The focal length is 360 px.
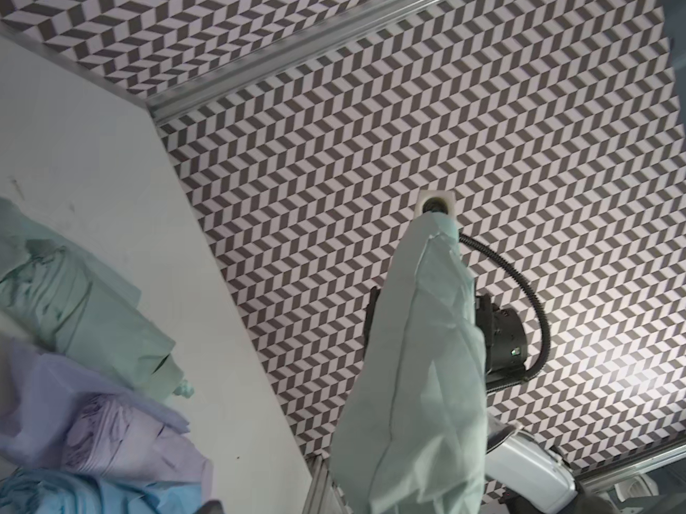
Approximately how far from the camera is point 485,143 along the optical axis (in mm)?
679

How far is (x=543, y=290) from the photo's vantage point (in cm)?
68.7

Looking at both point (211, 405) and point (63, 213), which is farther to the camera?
point (211, 405)

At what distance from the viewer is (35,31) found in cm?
49.3

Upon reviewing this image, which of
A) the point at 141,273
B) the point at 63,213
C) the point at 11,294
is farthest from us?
the point at 141,273

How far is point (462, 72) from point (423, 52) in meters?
0.08

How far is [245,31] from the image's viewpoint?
2.099 feet

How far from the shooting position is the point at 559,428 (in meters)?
0.72

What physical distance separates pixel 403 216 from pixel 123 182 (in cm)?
45.7

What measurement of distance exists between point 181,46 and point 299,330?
0.49 m

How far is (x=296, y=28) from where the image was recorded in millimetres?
677

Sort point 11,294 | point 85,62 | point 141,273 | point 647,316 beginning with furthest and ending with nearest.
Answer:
1. point 647,316
2. point 85,62
3. point 141,273
4. point 11,294

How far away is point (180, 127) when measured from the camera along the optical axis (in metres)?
0.72

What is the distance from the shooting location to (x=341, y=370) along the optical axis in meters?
0.75

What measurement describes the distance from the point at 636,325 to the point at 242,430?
0.80m

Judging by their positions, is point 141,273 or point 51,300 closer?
point 51,300

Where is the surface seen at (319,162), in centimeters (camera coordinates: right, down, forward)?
(-3.8, -16.6, 71.1)

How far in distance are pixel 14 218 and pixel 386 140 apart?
1.779 ft

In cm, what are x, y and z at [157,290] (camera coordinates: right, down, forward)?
(-24.6, 4.6, 50.5)

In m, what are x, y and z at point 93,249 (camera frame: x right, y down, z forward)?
(-0.277, -0.004, 0.432)

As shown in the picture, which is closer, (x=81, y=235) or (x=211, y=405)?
(x=81, y=235)

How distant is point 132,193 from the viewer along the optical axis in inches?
21.87

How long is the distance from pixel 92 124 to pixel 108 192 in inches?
4.03
